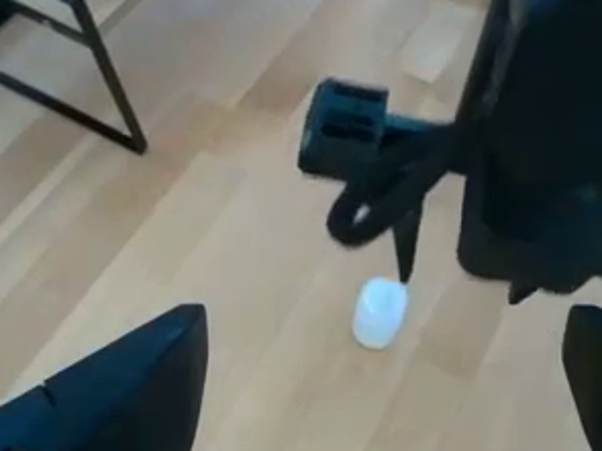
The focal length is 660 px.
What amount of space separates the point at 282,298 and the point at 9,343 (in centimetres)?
20.1

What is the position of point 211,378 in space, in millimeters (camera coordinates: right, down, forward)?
(-64, 109, 473)

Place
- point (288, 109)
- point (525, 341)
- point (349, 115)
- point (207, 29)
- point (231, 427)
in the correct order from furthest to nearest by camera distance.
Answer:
point (207, 29) > point (288, 109) > point (525, 341) > point (231, 427) > point (349, 115)

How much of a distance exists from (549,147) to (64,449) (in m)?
0.148

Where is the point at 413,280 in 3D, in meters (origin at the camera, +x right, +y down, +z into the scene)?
(0.089, 0.043, 0.515)

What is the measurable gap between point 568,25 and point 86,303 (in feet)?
1.397

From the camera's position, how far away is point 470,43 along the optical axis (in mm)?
640

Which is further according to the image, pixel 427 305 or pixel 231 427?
pixel 427 305

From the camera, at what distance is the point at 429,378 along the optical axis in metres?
0.476

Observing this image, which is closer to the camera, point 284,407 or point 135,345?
point 135,345

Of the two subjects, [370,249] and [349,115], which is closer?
[349,115]

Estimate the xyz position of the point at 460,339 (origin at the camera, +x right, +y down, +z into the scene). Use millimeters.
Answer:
(120, 86, 492)

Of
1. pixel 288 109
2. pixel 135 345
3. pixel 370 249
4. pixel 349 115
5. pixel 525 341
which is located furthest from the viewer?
pixel 288 109

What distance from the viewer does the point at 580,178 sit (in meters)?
0.178

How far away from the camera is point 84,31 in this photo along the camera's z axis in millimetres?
427

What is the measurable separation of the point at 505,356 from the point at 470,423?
5.9 cm

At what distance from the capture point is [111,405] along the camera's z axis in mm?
74

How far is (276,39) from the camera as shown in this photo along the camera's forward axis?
634 millimetres

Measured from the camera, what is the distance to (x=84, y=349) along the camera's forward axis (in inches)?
18.96

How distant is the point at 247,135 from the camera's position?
0.579m

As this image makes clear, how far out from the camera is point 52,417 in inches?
2.75

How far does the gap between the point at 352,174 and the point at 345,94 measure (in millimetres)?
41

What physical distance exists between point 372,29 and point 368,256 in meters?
0.249
